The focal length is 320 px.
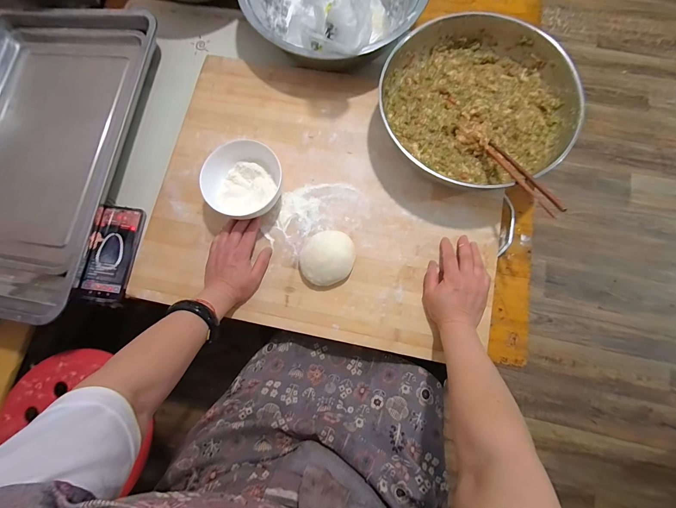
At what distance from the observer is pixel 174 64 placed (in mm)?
649

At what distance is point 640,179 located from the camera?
1.135 meters

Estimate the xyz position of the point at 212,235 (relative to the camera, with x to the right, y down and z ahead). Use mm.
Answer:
(-217, -32, 547)

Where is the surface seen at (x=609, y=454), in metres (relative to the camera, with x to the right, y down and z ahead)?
(0.812, 0.600, 0.949)

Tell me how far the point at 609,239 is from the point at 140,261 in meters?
1.366

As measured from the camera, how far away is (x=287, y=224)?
54.0 centimetres

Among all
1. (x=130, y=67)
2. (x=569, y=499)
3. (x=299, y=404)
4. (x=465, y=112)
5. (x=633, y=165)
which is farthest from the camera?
(x=633, y=165)

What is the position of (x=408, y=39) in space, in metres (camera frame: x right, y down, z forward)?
(0.115, -0.349, 0.517)

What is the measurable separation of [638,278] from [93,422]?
1462 millimetres

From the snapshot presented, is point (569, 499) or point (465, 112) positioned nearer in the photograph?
point (465, 112)

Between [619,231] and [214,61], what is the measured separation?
131.3 centimetres

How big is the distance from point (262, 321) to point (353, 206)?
24.4 cm

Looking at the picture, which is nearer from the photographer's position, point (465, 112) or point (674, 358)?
point (465, 112)

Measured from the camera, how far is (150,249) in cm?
54.6

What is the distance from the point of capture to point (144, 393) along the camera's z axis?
307 millimetres

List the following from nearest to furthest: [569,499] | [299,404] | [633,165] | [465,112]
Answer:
1. [299,404]
2. [465,112]
3. [569,499]
4. [633,165]

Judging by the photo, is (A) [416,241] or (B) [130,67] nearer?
(A) [416,241]

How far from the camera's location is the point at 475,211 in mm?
540

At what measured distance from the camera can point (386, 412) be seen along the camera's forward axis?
1.534 ft

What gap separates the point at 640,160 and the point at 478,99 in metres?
1.064

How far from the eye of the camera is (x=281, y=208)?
1.791ft

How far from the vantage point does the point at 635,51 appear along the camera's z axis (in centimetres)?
124.0

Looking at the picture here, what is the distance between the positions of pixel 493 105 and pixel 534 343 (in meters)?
0.815
